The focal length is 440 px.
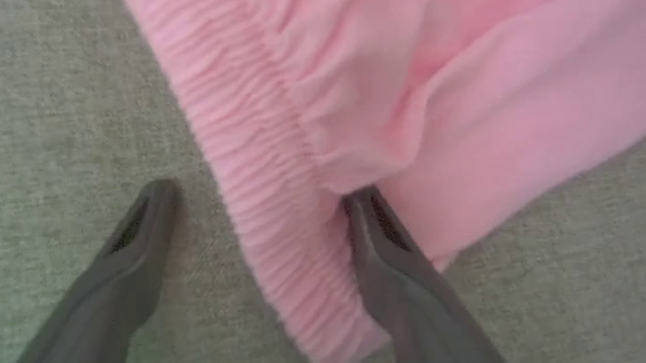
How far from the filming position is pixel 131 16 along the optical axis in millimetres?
101

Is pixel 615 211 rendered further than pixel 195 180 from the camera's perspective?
Yes

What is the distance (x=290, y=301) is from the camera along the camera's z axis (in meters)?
0.096

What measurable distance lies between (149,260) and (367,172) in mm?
50

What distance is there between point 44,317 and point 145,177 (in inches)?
1.29

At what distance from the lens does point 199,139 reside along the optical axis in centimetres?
9.6

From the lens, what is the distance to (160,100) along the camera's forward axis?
0.098 metres

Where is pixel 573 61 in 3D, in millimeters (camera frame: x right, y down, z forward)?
(66, -32, 121)

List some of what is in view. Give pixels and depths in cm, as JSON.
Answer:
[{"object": "gathered elastic waistband", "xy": [236, 130], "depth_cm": 9.7}]

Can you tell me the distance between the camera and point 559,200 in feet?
0.392

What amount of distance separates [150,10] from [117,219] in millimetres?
50

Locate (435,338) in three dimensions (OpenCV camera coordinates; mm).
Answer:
(16, 23, 69)

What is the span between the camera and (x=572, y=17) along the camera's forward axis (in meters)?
0.120

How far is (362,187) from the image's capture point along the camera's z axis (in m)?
0.102

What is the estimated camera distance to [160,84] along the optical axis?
0.099 m

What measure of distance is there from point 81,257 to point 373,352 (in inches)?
2.51

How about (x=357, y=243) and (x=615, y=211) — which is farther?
(x=615, y=211)
